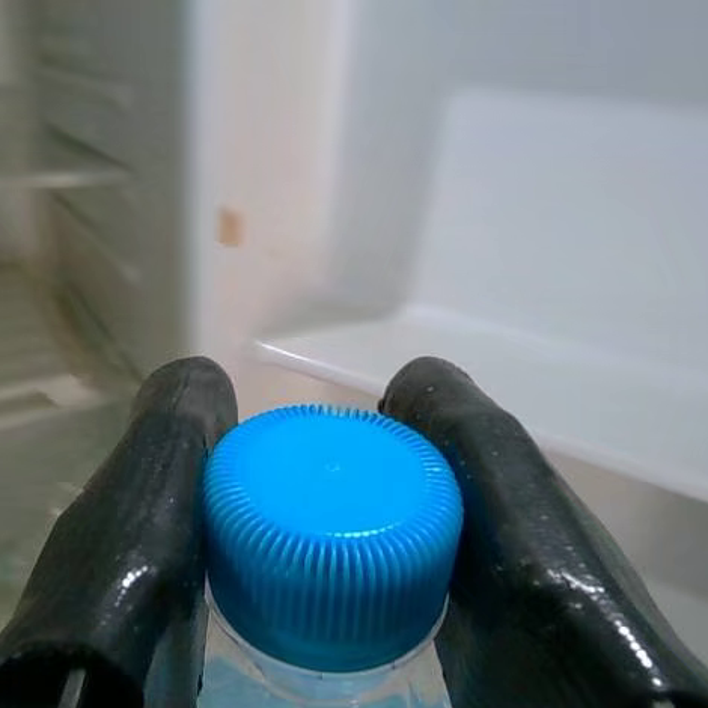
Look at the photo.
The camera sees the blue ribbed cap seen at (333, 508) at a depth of 65 millimetres.
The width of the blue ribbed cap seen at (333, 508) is 27 millimetres.
